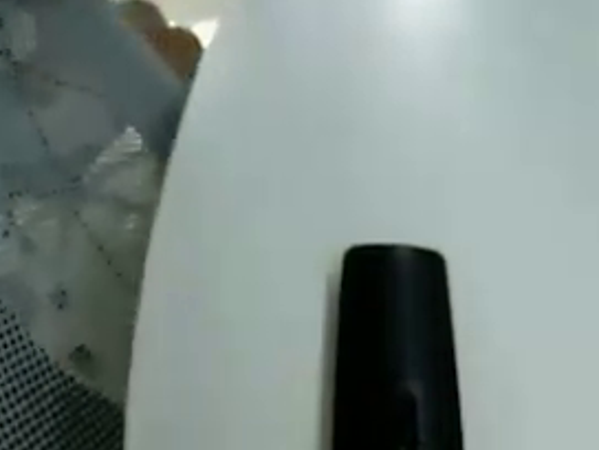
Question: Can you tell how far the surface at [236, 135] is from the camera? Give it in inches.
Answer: about 9.4 inches

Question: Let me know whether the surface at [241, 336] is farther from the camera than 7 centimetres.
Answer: yes

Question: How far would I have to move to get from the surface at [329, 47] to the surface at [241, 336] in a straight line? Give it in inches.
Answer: about 8.3 inches

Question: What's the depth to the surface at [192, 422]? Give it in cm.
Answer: about 14.0 centimetres

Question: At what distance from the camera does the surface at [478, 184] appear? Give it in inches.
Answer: about 7.6 inches

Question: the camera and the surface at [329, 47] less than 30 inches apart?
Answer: yes

